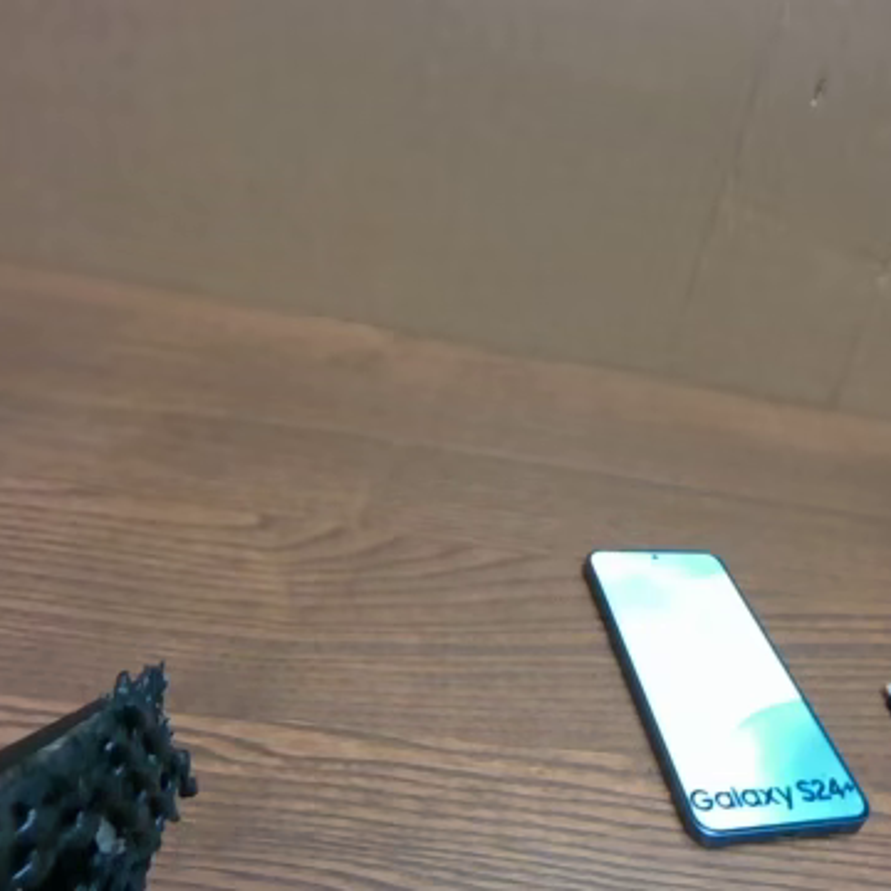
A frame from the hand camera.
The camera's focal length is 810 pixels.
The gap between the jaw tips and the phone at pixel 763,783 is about 9.5 inches.
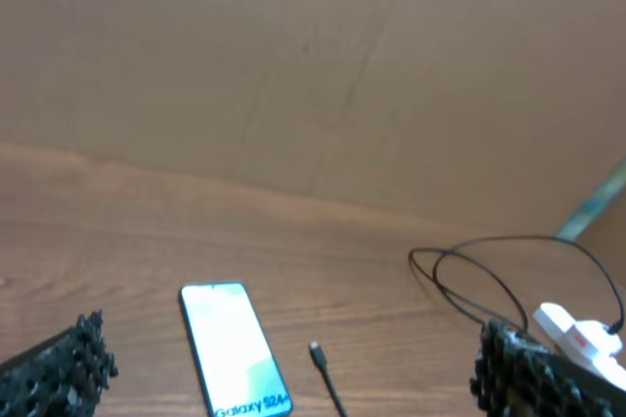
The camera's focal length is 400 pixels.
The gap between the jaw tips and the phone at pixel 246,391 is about 11.7 inches.
